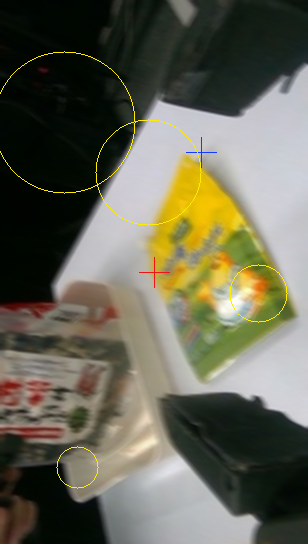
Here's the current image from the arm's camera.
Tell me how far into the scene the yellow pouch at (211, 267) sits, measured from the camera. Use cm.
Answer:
approximately 35.7 centimetres
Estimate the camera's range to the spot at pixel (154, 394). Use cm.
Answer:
approximately 38.9 centimetres
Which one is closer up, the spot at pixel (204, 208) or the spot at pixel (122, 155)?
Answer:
the spot at pixel (204, 208)
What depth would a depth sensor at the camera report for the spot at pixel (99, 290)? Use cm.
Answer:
approximately 48.2 centimetres
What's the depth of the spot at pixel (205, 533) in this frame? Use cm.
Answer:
approximately 36.1 centimetres
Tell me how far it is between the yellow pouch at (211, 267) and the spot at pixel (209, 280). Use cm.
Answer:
approximately 1.3 centimetres
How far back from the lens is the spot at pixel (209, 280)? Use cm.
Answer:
approximately 35.6 centimetres
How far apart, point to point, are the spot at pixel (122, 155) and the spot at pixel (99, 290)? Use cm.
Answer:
approximately 137.1 centimetres
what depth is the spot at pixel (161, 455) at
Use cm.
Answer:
approximately 35.9 centimetres
